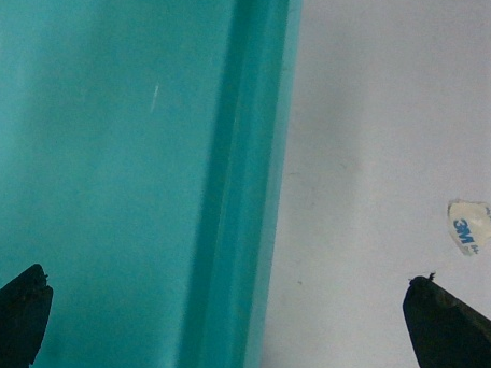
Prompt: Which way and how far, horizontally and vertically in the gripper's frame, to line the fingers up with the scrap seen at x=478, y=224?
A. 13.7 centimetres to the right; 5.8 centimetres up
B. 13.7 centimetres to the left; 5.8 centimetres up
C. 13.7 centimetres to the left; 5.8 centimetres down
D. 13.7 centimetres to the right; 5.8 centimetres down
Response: D

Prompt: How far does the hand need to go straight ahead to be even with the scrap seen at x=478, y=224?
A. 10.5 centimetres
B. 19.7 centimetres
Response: A

